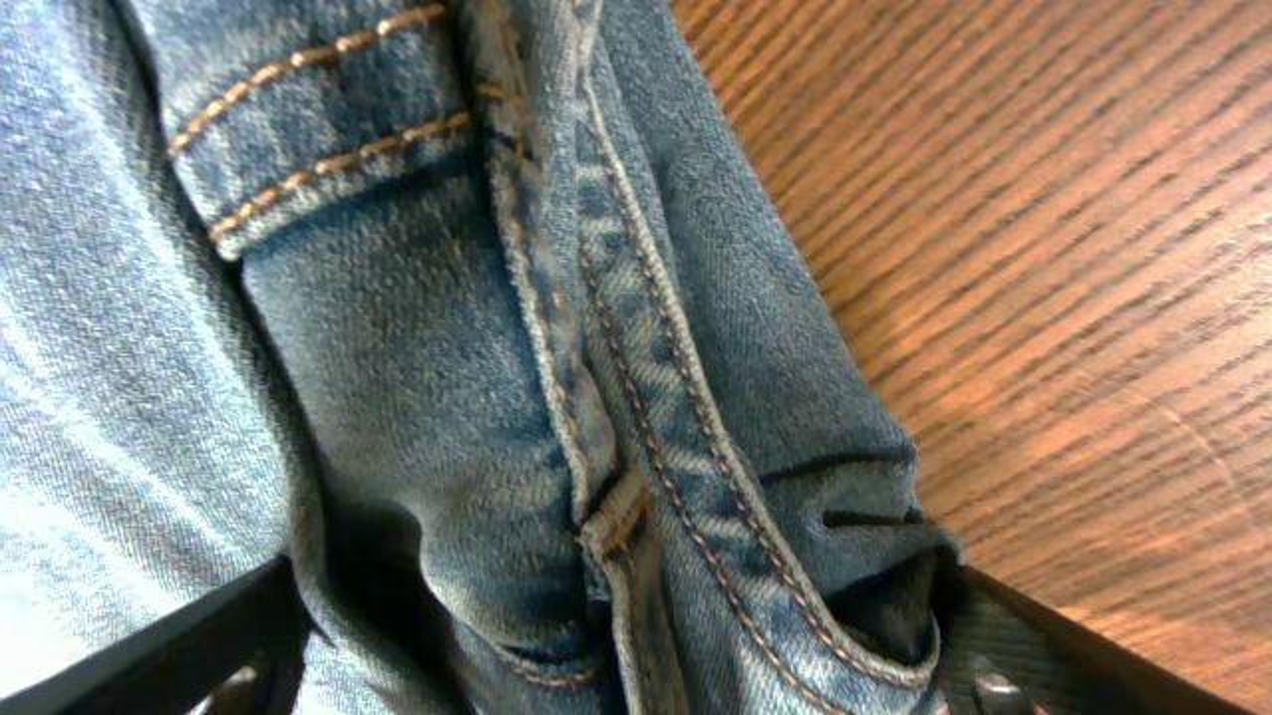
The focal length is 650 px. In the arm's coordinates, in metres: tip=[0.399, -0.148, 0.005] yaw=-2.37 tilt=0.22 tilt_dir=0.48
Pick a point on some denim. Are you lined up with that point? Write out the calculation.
Denim: pixel (422, 346)
Where the gripper would land: (628, 591)
Gap right in the image ≈ -0.022 m
Gap up in the image ≈ 0.040 m
Image right, in the arm's axes = (cos(yaw), sin(yaw)) = (cos(-2.37), sin(-2.37)) = (-0.717, -0.697)
Image up, in the arm's axes = (-sin(yaw), cos(yaw)) = (0.697, -0.717)
Move = gap right × image right + gap up × image up = -0.022 × (-0.717, -0.697) + 0.040 × (0.697, -0.717) = (0.044, -0.013) m
New position = tip + move = (0.399, -0.148) + (0.044, -0.013) = (0.443, -0.161) m
Distance to move = √(0.044² + (-0.013)²) = 0.046 m
Lined up (within 0.02 m)? 0.046 ≥ 0.02, so no
